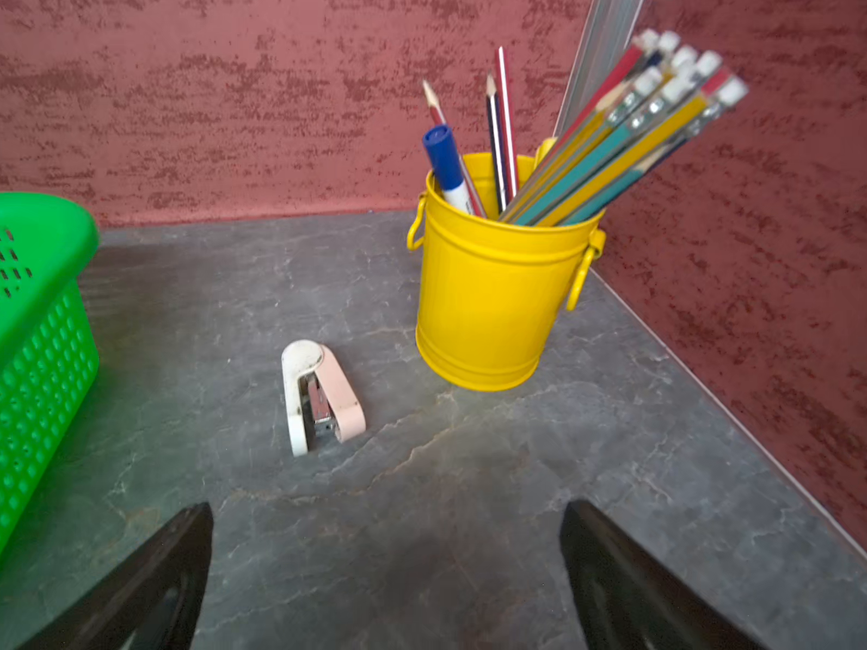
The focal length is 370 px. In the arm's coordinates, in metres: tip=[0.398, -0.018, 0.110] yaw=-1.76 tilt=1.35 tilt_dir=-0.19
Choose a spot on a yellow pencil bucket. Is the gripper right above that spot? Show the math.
Yellow pencil bucket: at (492, 291)
Going straight down, the gripper lands at: (385, 634)
Error right in the picture ≈ 0.058 m
Error up in the picture ≈ 0.117 m
Picture right, in the arm's axes = (cos(yaw), sin(yaw)) = (cos(-1.76), sin(-1.76)) = (-0.188, -0.982)
Picture up, in the arm's axes = (-sin(yaw), cos(yaw)) = (0.982, -0.188)
Move = error right × picture right + error up × picture up = 0.058 × (-0.188, -0.982) + 0.117 × (0.982, -0.188) = (0.104, -0.079) m
Target = tip + move = (0.398, -0.018) + (0.104, -0.079) = (0.502, -0.097) m
Distance to move = √(0.104² + (-0.079)²) = 0.131 m
Lined up (within 0.02 m)? 0.131 ≥ 0.02, so no
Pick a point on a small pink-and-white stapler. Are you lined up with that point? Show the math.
Small pink-and-white stapler: at (320, 396)
Going straight down, the gripper lands at: (385, 634)
Error right in the picture ≈ -0.038 m
Error up in the picture ≈ 0.100 m
Picture right, in the arm's axes = (cos(yaw), sin(yaw)) = (cos(-1.76), sin(-1.76)) = (-0.188, -0.982)
Picture up, in the arm's axes = (-sin(yaw), cos(yaw)) = (0.982, -0.188)
Move = error right × picture right + error up × picture up = -0.038 × (-0.188, -0.982) + 0.100 × (0.982, -0.188) = (0.105, 0.019) m
Target = tip + move = (0.398, -0.018) + (0.105, 0.019) = (0.503, 0.001) m
Distance to move = √(0.105² + 0.019²) = 0.107 m
Lined up (within 0.02 m)? 0.107 ≥ 0.02, so no
